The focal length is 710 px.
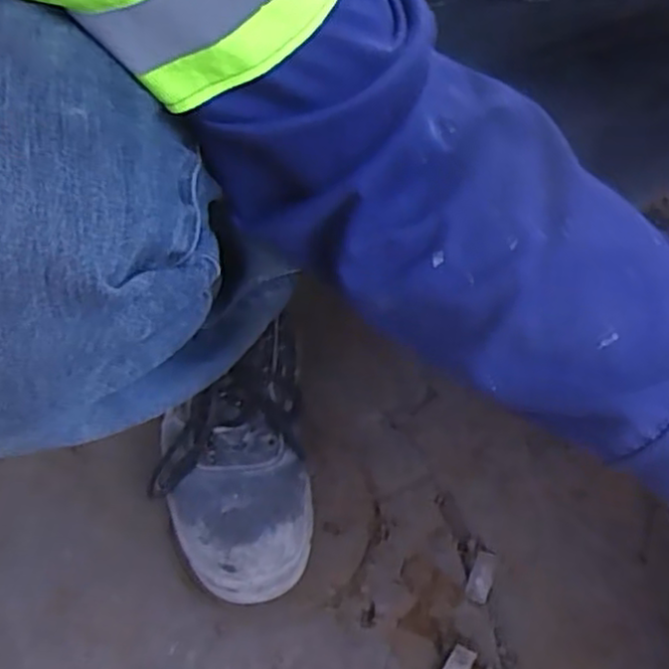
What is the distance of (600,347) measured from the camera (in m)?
0.270

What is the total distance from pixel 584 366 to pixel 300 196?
4.91 inches

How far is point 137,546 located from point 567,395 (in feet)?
1.356

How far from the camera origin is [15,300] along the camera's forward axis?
6.51 inches

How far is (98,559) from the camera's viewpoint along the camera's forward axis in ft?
1.841

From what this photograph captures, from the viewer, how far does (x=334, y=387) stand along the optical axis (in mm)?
628

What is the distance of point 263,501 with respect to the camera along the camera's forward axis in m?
0.516

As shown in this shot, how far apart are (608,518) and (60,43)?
549 mm

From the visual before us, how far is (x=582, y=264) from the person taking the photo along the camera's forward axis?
27.7 centimetres

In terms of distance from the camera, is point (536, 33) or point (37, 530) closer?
point (536, 33)

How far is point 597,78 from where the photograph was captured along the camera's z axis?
0.428m

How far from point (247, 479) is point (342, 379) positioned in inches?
5.82

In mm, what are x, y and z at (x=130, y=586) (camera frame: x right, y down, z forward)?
(-159, 197, 552)

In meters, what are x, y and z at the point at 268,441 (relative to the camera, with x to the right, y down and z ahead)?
(-0.049, 0.081, 0.536)

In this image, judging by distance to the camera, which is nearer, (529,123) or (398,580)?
(529,123)

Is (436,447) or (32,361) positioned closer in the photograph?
(32,361)

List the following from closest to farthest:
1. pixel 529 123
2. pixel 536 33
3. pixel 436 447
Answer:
pixel 529 123 < pixel 536 33 < pixel 436 447

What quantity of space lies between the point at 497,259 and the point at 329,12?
10.7cm

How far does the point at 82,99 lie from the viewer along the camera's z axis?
17.8cm

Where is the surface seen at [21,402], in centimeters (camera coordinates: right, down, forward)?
(-8.1, 1.8, 18.5)

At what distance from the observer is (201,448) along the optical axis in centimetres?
52.7

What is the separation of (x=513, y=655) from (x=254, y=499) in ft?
0.743

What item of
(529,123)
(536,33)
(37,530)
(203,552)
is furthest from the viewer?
(37,530)
